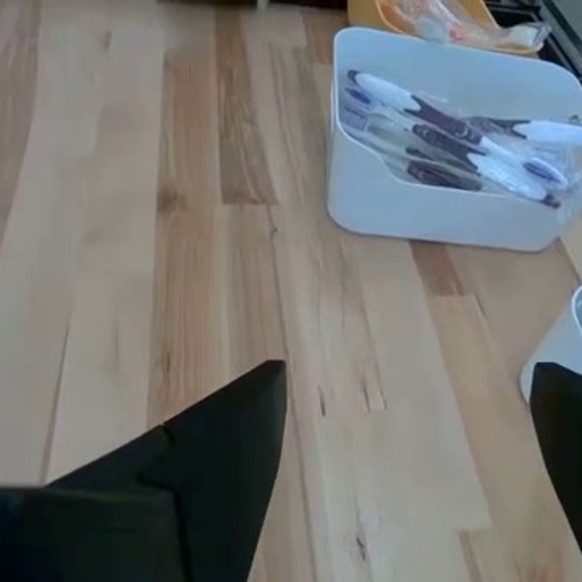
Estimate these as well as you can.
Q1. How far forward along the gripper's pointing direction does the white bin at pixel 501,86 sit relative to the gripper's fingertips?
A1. 36.0 centimeters

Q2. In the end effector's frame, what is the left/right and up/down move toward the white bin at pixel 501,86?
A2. 10.3 centimeters to the right / 6.4 centimeters up

